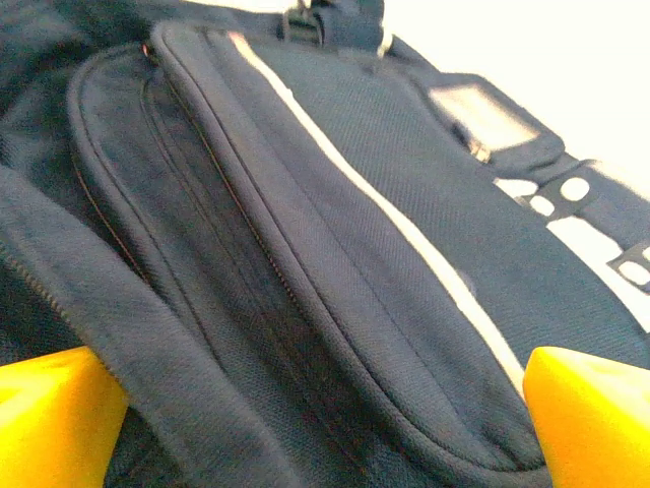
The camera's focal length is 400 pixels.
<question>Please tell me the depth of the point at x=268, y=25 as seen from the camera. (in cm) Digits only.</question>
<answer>25.9</answer>
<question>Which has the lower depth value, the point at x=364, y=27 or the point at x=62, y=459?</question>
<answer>point at x=62, y=459</answer>
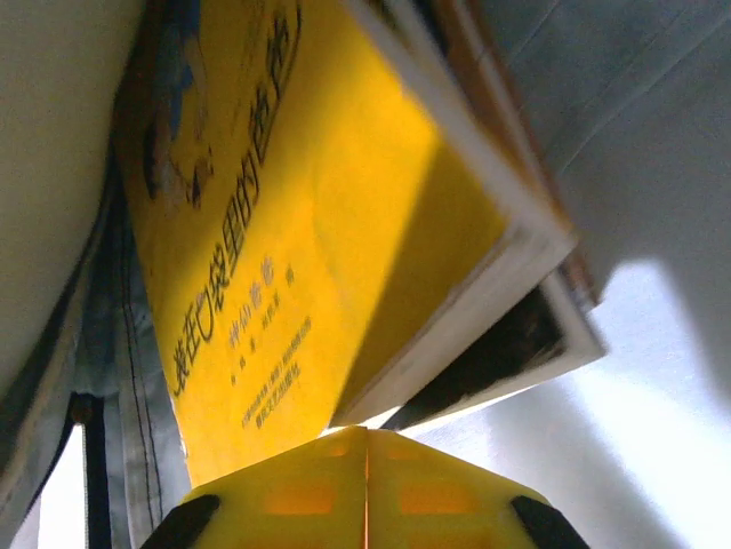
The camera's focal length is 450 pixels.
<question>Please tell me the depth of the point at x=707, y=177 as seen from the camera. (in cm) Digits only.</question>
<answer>8.9</answer>
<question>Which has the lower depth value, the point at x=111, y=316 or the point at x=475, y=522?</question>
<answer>point at x=475, y=522</answer>
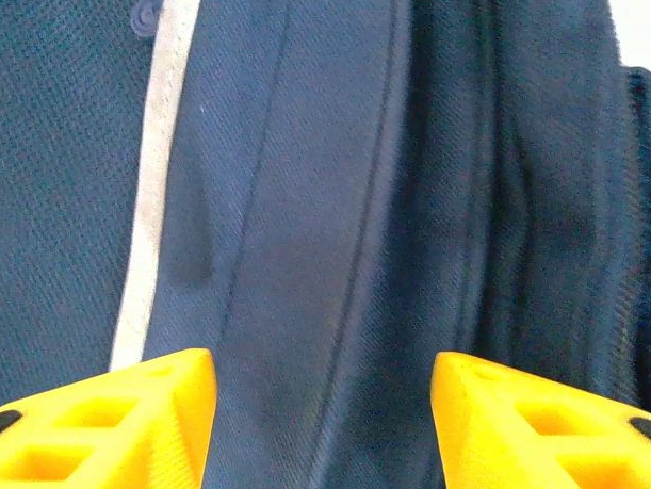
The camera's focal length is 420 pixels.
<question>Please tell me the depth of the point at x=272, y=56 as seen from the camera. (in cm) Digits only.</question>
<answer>10.2</answer>
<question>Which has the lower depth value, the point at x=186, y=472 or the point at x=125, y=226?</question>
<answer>point at x=186, y=472</answer>
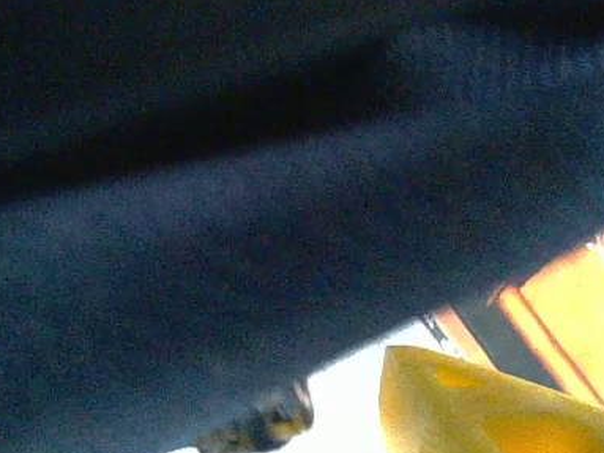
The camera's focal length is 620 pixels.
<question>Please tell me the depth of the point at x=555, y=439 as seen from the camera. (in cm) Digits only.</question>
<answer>7.4</answer>
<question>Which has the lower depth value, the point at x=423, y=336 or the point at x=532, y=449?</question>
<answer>point at x=532, y=449</answer>
